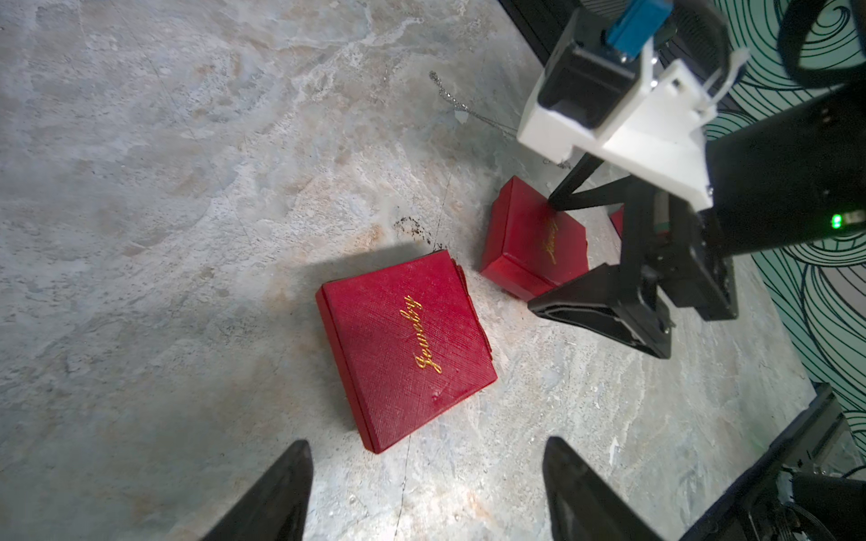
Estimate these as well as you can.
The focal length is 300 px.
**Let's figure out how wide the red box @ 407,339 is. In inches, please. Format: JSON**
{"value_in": 3.5}

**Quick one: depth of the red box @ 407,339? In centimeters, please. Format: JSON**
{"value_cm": 17.1}

